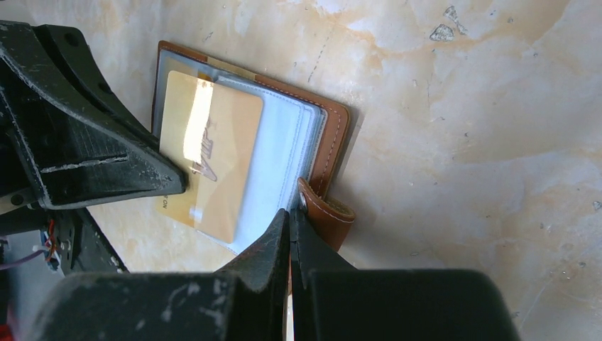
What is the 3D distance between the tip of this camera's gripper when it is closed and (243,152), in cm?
4.0

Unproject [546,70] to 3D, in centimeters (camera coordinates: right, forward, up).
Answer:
(7.5, 9.3, 3.1)

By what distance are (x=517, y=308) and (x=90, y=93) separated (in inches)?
8.94

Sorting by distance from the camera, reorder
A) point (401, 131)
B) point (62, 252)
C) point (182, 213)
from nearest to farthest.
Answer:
1. point (401, 131)
2. point (182, 213)
3. point (62, 252)

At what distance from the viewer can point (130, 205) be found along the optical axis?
0.278 meters

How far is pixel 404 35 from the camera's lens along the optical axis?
118mm

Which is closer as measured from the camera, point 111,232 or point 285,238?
point 285,238

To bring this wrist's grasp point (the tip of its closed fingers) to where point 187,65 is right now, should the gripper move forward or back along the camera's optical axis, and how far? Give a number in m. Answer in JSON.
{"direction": "forward", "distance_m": 0.032}

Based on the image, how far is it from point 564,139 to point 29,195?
24.9 cm

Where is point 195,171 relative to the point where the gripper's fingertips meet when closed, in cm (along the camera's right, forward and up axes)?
(-5.5, 2.1, 2.1)

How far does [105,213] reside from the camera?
317mm

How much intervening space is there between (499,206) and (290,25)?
121mm

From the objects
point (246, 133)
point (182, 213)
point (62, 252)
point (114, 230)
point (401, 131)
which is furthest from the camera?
point (62, 252)

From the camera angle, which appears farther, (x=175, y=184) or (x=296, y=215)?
(x=175, y=184)

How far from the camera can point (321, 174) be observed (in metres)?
0.141

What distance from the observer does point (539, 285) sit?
3.89 inches

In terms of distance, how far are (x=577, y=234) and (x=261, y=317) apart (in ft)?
0.328

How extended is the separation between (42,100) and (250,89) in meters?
0.119

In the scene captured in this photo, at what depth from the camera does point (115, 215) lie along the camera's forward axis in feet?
0.991

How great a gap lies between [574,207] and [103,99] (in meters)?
0.223

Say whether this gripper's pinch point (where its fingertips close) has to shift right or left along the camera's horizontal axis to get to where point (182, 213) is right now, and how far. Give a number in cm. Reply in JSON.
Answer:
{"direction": "left", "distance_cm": 6.6}

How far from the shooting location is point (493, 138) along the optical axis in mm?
103

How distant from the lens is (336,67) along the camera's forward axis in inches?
5.41

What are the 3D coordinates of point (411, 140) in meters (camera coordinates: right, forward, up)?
(0.043, 0.120, 0.013)

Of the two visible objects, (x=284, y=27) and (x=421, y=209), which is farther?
(x=284, y=27)

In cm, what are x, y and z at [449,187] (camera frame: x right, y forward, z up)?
(5.5, 11.3, -0.6)

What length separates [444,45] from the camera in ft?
0.360
